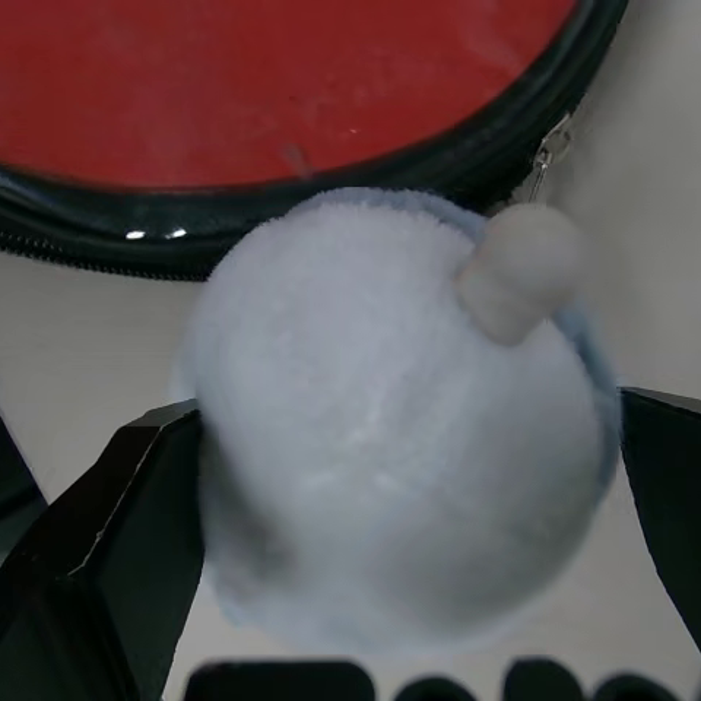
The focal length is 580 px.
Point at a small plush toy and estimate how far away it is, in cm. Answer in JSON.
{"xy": [390, 451], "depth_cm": 7.2}
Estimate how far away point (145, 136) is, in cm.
12.6
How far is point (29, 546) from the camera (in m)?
0.061
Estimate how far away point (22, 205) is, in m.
0.124
